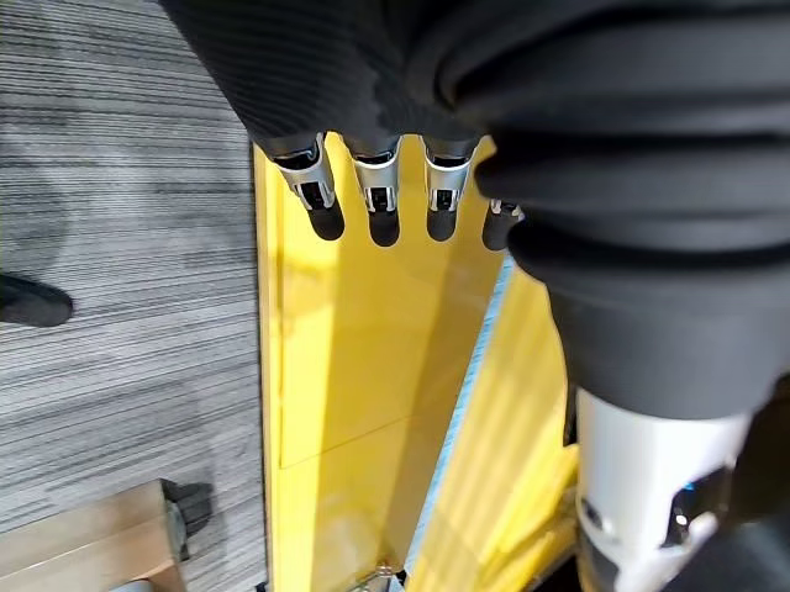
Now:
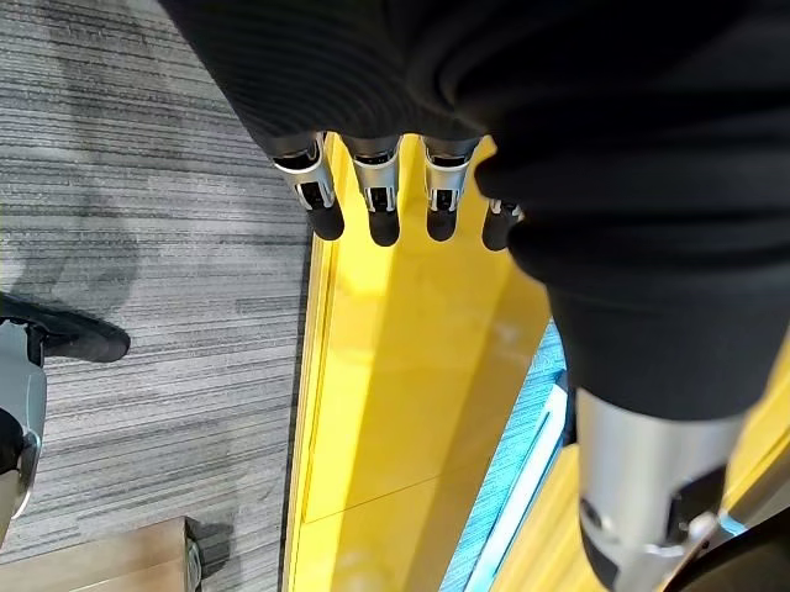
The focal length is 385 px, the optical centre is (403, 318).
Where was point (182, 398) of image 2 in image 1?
[139, 361]
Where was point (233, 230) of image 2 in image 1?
[170, 177]
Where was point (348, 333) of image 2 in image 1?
[303, 276]
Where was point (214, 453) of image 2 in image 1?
[182, 414]
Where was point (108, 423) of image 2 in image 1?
[63, 391]
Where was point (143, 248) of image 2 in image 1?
[72, 201]
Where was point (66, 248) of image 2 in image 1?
out of view
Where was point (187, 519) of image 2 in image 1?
[163, 481]
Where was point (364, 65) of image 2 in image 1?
on the gripper
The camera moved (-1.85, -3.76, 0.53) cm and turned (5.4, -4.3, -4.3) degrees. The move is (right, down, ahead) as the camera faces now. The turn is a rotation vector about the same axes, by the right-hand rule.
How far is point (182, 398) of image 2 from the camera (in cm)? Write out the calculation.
Match in image 1: (139, 361)
Lens distortion: small
With the camera's turn undone = (139, 361) rotated by (-5.4, 4.3, 4.3) degrees = (173, 377)
Parallax in y = 377 - 398 = -21 px
Pixels from centre = 377 - 318 = 59 px
Depth = (focal length * move down - pixels from centre * move ahead) / parallax = (385 * (-3.76) - 59 * 0.53) / (-21) = (-1447.6 - 31.27) / (-21) = -1478.87 / (-21) = 70.4 cm
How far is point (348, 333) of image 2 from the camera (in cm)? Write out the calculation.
Match in image 1: (303, 276)
Lens distortion: small
With the camera's turn undone = (303, 276) rotated by (-5.4, 4.3, 4.3) degrees = (336, 307)
Parallax in y = 307 - 333 = -26 px
Pixels from centre = 307 - 318 = -11 px
Depth = (focal length * move down - pixels from centre * move ahead) / parallax = (385 * (-3.76) - (-11) * 0.53) / (-26) = (-1447.6 - (-5.83)) / (-26) = -1441.77 / (-26) = 55.5 cm
